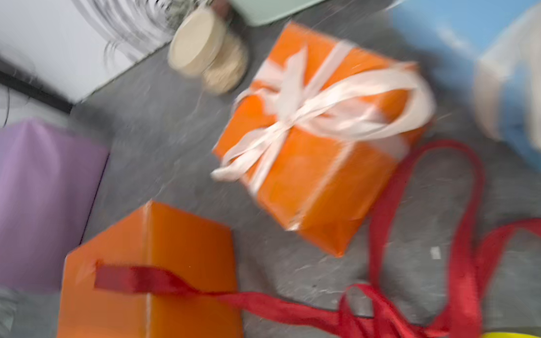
1. The spot at pixel (264, 87): less than 400 millimeters from camera?
1: Yes 2: No
1
2. Tell me which of the spot at pixel (536, 266) and the spot at pixel (264, 1) is more distant from the lens.
1: the spot at pixel (264, 1) 2: the spot at pixel (536, 266)
1
3. What is the Euclidean distance between the spot at pixel (292, 213) and the spot at pixel (536, 266)?
1: 75 millimeters 2: 735 millimeters 3: 160 millimeters 4: 343 millimeters
3
